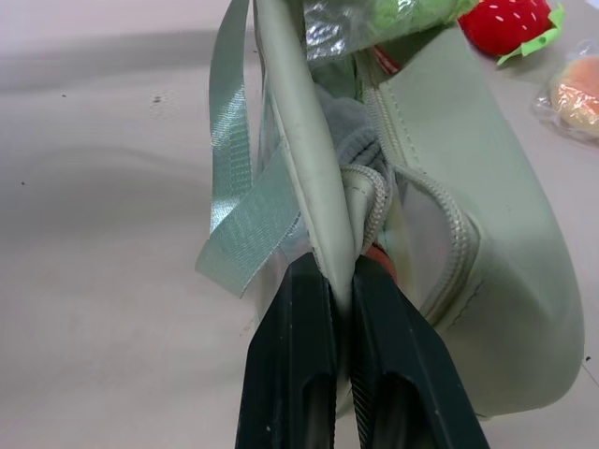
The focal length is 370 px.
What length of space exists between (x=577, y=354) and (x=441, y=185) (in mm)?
62

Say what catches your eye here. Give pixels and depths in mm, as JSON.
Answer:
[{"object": "zipper", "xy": [460, 236], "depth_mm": 82}]

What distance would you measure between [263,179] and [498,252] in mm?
63

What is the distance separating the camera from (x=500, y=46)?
391mm

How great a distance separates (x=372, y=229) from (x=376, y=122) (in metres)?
0.06

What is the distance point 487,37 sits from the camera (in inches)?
15.31

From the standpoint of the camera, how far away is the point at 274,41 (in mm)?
98

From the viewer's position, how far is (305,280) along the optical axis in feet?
0.24

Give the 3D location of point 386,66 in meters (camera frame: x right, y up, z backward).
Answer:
(0.034, 0.059, -0.138)

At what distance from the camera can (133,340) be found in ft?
0.70

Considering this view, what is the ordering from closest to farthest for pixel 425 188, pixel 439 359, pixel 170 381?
pixel 439 359 → pixel 425 188 → pixel 170 381

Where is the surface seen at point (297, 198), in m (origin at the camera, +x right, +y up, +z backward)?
(0.000, 0.006, -0.088)

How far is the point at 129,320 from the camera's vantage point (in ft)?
0.72

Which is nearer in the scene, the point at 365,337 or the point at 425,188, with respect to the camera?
the point at 365,337

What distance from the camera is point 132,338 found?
21.6cm

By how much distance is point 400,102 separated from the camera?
0.13 meters

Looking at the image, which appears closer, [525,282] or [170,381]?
[525,282]
